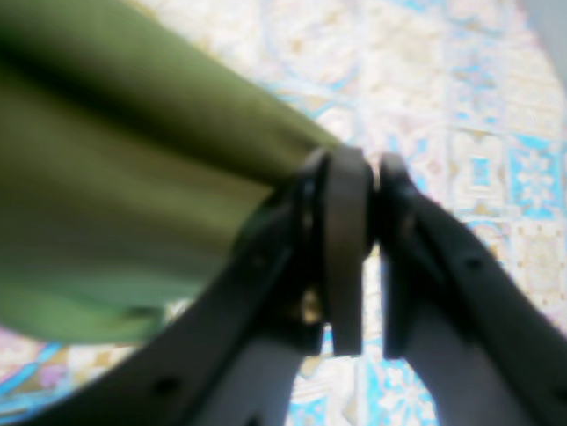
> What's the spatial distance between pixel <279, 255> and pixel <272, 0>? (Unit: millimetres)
289 mm
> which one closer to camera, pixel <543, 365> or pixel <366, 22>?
pixel <543, 365>
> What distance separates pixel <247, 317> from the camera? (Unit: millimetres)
72 mm
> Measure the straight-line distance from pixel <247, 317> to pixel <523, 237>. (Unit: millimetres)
428 mm
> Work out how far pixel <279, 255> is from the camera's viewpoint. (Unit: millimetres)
85 mm
